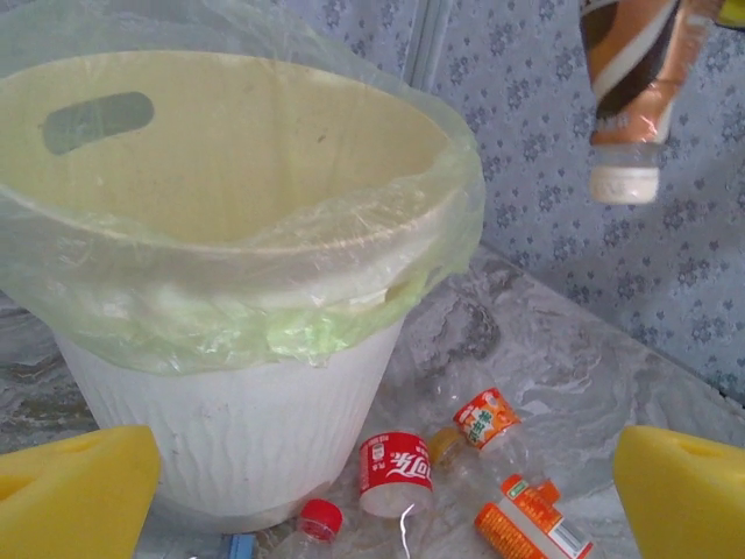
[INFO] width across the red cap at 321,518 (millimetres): 32
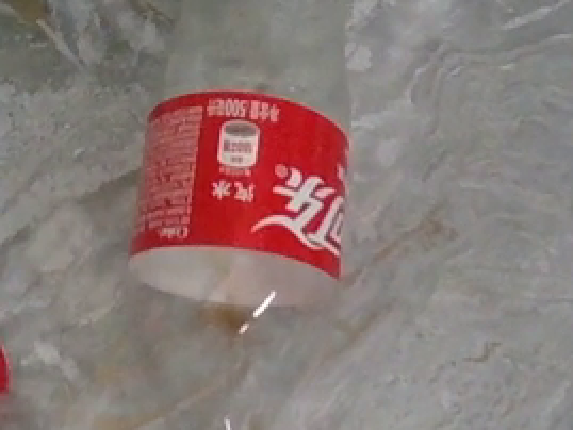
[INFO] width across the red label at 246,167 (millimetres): 56
